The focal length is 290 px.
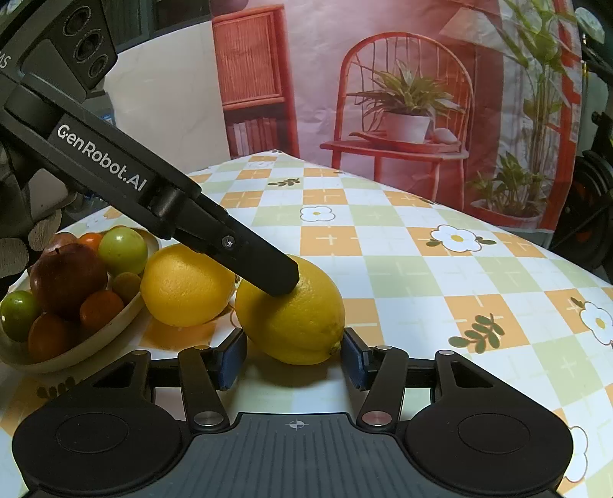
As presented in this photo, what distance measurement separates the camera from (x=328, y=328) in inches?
4.93

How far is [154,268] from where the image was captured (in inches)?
6.35

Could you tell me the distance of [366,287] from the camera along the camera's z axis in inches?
8.21

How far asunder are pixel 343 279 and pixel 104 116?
1.28 m

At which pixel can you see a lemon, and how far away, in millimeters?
(295, 314), 122 millimeters

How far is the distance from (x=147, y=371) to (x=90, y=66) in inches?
6.70

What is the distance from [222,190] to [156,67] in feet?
3.17

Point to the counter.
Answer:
(421, 276)

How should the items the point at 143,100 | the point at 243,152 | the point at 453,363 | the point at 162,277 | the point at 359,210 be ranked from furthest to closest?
the point at 143,100 → the point at 243,152 → the point at 359,210 → the point at 162,277 → the point at 453,363

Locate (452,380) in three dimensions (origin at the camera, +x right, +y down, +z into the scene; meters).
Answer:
(0.044, 0.031, 0.067)

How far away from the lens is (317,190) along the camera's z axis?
370 millimetres

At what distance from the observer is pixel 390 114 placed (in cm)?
67.3

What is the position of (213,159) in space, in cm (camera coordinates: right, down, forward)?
(-33.4, -45.2, 109.7)

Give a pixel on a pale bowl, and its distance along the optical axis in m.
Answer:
(115, 325), 0.160 m

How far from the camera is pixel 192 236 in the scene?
0.322 feet

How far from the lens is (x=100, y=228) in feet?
1.13

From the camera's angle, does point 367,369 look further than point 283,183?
No

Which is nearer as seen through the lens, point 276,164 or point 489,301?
point 489,301

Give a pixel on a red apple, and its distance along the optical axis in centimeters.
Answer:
(67, 277), 16.1 centimeters

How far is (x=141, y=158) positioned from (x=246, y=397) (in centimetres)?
12.7

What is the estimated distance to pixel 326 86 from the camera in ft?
2.13
